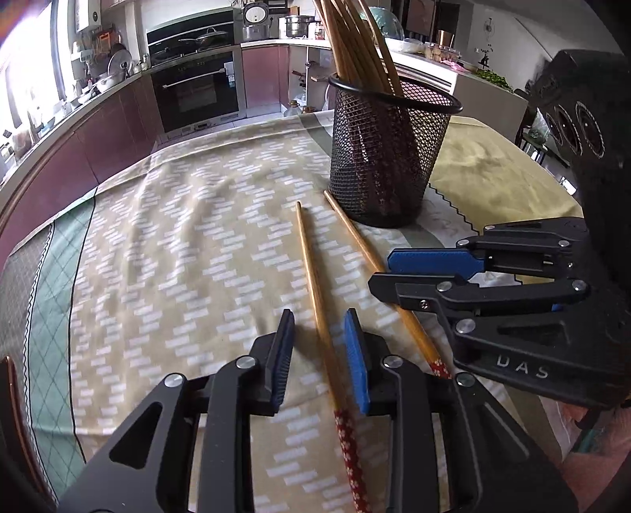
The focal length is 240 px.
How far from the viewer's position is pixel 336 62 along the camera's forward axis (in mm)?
126

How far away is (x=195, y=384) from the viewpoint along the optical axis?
68mm

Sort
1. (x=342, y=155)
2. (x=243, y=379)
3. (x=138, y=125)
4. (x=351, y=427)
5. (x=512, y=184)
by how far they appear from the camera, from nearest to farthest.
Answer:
(x=243, y=379) → (x=351, y=427) → (x=342, y=155) → (x=512, y=184) → (x=138, y=125)

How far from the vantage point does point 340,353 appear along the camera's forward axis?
12.0 cm

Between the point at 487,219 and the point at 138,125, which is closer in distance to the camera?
the point at 487,219

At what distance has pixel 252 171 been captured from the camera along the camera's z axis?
21.2cm

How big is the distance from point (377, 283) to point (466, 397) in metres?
0.08

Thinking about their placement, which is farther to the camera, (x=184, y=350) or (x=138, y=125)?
(x=138, y=125)

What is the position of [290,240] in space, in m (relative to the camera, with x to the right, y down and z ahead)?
(-0.019, -0.010, 0.166)

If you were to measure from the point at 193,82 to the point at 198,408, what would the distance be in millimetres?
2410

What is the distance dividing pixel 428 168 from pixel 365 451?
0.17 m

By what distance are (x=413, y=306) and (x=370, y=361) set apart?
41 millimetres

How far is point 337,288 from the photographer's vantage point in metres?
0.14

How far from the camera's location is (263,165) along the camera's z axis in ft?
0.71

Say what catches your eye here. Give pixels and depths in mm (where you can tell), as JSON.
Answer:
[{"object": "oven", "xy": [197, 91], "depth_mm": 1624}, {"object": "black mesh cup", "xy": [388, 158]}]

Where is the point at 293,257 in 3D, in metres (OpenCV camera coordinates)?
(-0.016, 0.002, 0.157)

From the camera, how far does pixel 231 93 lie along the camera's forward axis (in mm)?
1794

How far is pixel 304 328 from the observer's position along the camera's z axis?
128 mm
